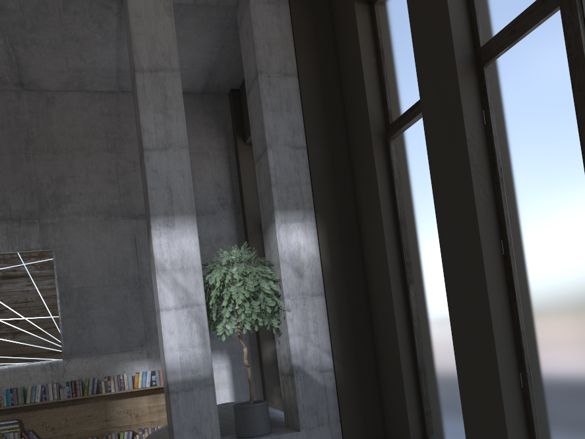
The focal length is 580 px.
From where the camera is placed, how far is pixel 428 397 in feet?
16.3

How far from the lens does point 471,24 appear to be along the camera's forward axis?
169 inches

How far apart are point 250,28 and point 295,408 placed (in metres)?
3.70

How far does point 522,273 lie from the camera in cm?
383

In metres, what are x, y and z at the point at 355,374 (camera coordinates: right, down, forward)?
(0.60, 1.48, 5.40)

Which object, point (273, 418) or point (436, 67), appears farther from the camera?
point (273, 418)

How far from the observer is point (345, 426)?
5.26 metres

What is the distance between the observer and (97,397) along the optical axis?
7773mm

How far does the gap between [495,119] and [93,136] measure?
6.25m

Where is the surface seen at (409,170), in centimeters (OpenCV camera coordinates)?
(103, -42, 521)

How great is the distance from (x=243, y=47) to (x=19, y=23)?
2699 mm

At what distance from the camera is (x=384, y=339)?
17.4 ft

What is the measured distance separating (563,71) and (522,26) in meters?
0.47

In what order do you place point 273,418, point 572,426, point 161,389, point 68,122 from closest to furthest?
point 572,426 < point 273,418 < point 161,389 < point 68,122

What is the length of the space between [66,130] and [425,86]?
5.80 meters

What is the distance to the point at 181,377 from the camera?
16.2 feet

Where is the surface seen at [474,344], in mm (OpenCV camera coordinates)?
(1288, 876, 3996)

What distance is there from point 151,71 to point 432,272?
310cm

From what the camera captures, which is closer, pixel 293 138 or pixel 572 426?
pixel 572 426

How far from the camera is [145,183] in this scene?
535 cm

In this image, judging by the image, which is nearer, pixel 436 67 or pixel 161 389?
pixel 436 67

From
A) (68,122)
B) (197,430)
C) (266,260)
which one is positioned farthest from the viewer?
(68,122)

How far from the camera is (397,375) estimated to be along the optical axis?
16.7ft
